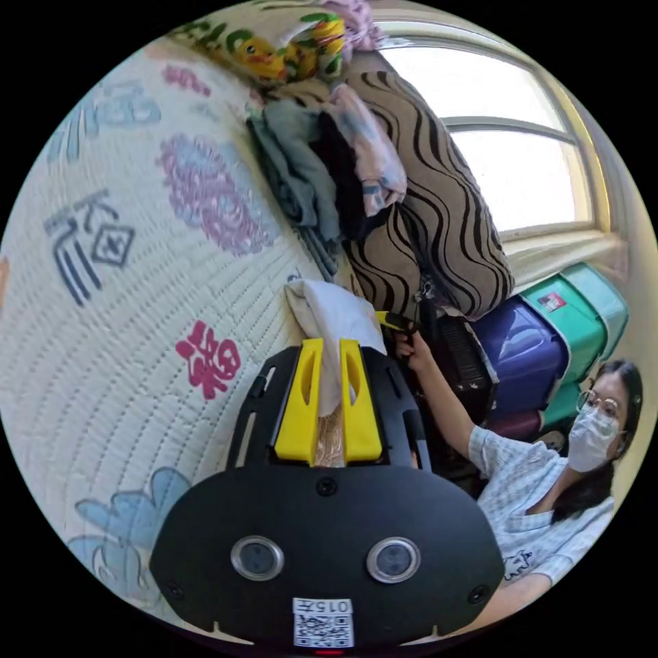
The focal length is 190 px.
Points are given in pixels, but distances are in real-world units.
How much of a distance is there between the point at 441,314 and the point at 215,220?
81.5cm

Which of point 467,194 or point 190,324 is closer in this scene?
point 190,324

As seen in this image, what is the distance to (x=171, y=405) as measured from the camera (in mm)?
85

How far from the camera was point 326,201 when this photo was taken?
11.47 inches

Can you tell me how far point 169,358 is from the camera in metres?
0.09

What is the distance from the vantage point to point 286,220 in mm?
274

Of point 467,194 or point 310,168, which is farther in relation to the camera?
point 467,194

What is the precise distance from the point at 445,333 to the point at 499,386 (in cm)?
28.9

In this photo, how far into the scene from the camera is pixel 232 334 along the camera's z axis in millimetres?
141

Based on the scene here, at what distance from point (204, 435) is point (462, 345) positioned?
0.73 metres

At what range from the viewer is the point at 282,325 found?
20.3 centimetres

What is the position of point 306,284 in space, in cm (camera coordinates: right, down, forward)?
(-2.9, -5.6, 21.0)

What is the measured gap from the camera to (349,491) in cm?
4.3

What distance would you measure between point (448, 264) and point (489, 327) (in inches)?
12.65

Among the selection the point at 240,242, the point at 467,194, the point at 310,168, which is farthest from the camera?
the point at 467,194

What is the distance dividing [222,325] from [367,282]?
561 mm

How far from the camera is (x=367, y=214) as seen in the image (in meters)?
0.31

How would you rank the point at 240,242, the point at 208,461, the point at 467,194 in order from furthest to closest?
the point at 467,194 > the point at 240,242 > the point at 208,461

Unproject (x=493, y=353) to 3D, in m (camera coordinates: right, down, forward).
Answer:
(0.589, 0.067, 0.550)

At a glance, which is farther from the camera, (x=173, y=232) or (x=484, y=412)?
(x=484, y=412)

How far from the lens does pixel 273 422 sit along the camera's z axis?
0.07 metres

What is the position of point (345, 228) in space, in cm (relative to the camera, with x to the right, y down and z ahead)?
(2.8, -21.3, 35.0)

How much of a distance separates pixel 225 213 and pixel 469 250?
2.367 feet
